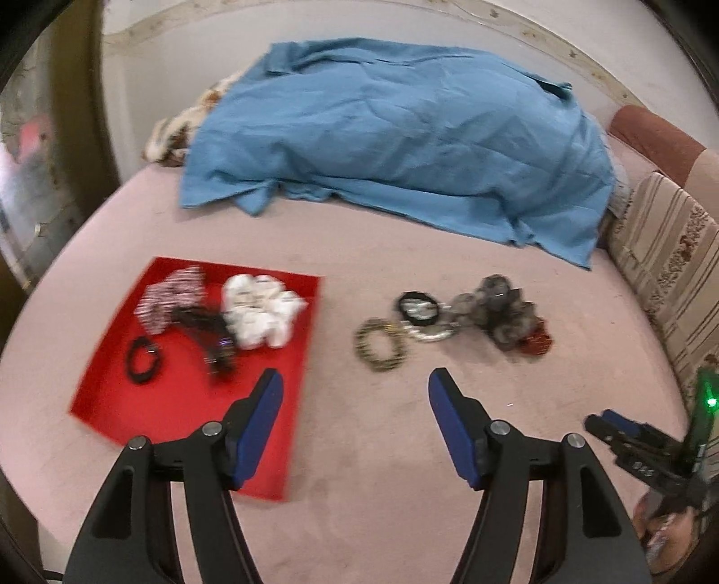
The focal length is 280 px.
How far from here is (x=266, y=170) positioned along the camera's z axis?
0.47 m

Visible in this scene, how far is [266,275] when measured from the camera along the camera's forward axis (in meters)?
0.31

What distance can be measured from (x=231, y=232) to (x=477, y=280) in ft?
1.30

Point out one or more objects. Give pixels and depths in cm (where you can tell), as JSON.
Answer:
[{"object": "striped floral cushion", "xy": [670, 279]}, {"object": "striped scrunchie", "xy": [173, 292], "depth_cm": 26.5}, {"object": "pink quilted bed", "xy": [342, 252], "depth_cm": 39.9}, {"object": "white scrunchie", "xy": [263, 312], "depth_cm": 26.1}, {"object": "black ring", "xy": [418, 308]}, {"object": "speckled beaded bracelet", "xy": [380, 346]}]

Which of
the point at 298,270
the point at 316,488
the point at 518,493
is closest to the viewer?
the point at 518,493

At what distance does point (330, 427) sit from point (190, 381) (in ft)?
0.48

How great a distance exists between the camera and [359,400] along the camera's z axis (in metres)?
0.26

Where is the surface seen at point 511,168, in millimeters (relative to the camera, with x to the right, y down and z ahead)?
(305, -263, 437)

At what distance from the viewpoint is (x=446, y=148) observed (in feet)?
1.42

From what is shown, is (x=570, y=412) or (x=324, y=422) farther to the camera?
(x=570, y=412)

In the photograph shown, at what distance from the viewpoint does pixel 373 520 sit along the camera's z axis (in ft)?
0.57

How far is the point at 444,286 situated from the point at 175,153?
66.2 centimetres

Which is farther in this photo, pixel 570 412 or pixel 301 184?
pixel 301 184

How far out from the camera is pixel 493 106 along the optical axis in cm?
38.6

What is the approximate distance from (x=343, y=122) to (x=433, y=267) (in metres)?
0.31

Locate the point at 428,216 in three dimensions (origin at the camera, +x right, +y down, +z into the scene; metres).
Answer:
(0.134, -0.160, 0.490)

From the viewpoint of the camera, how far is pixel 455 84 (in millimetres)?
414

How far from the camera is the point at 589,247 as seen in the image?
19.25 inches
